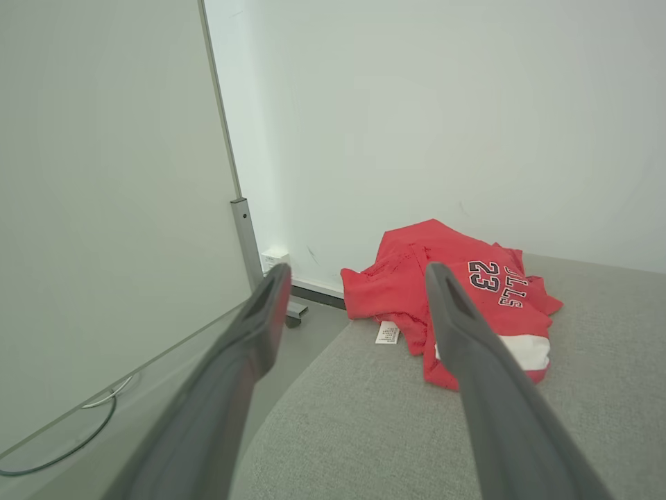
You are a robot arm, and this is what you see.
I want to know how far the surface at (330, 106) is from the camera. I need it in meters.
About 0.843 meters from the camera.

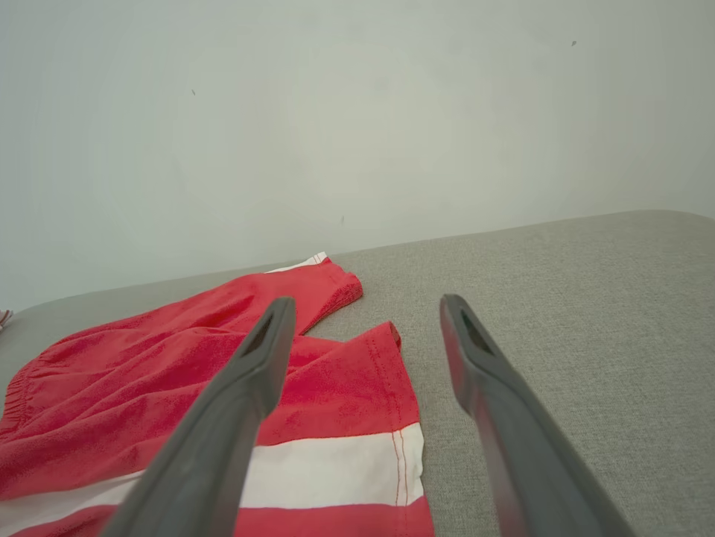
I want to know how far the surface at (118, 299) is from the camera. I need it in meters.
About 0.524 meters from the camera.

